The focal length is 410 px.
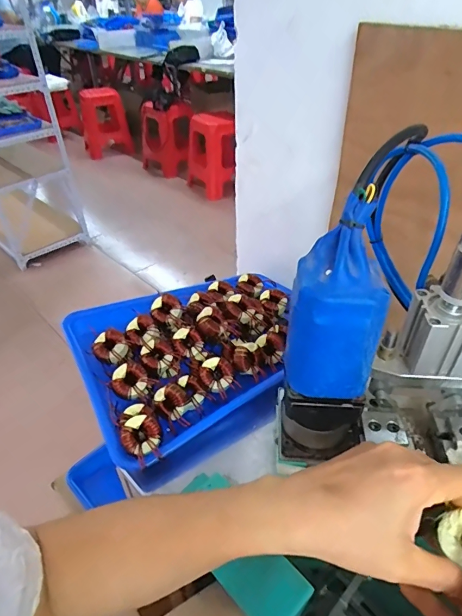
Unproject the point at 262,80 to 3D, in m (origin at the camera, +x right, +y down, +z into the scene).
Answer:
(0.042, -0.307, 0.547)

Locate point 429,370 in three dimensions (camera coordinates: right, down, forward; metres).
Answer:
(0.158, 0.050, 0.324)

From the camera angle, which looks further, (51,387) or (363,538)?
(51,387)

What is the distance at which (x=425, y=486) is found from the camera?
249 millimetres

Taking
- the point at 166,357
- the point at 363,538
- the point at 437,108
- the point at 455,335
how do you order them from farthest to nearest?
1. the point at 166,357
2. the point at 437,108
3. the point at 455,335
4. the point at 363,538

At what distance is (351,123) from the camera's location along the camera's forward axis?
456mm

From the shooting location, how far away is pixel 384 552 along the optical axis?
0.243 m

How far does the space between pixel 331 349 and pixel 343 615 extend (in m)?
0.663

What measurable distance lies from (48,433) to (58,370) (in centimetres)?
28.0

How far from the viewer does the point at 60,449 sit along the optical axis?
173.6 centimetres

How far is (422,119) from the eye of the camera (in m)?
0.388

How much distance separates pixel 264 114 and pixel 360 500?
51.8 cm

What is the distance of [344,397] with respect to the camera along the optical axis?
30.1 centimetres

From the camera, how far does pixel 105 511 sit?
0.323m

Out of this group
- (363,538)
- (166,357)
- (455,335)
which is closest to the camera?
(363,538)

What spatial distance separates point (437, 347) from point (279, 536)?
0.584 ft

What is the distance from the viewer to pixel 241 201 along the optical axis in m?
0.672

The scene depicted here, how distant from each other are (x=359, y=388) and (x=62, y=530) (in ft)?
0.842

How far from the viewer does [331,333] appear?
27.6 centimetres

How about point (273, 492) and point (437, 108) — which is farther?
point (437, 108)

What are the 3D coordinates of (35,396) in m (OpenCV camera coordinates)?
(-0.817, 0.370, 1.697)

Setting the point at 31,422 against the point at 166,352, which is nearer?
the point at 166,352

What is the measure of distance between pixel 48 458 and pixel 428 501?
5.927 ft
